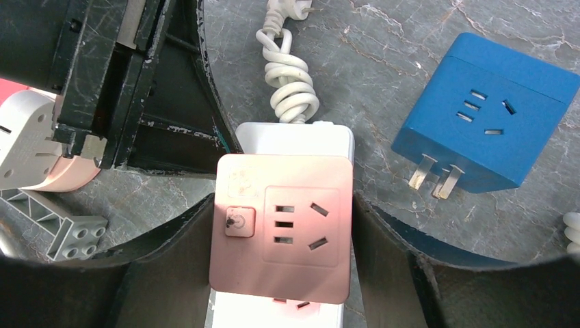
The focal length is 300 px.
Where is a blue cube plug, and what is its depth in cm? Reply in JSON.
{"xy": [490, 108], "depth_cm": 14.0}
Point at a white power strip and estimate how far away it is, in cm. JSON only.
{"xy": [321, 138], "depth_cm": 18.4}
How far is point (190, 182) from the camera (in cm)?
23.2
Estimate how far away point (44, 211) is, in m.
0.240
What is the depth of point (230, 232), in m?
0.122
